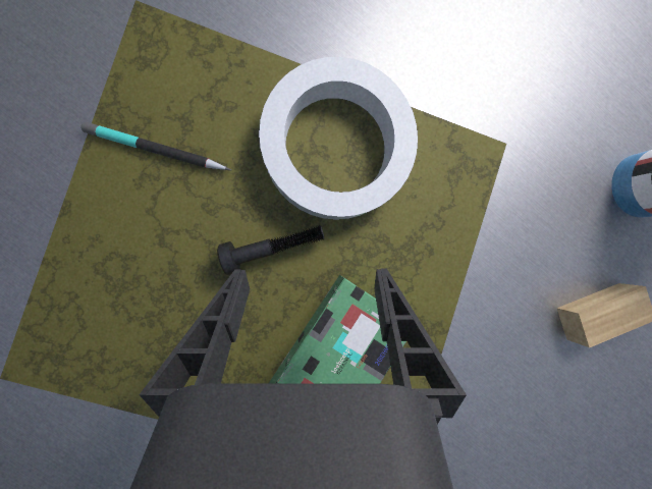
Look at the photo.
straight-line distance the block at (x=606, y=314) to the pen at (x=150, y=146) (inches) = 14.1
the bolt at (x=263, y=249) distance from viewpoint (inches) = 8.1
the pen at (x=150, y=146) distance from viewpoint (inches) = 8.2
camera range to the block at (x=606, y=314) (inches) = 9.0
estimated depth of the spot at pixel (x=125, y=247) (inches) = 8.4
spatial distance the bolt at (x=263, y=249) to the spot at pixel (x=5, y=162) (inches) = 7.4
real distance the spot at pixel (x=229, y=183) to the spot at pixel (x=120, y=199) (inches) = 3.0
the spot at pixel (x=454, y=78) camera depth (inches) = 9.3
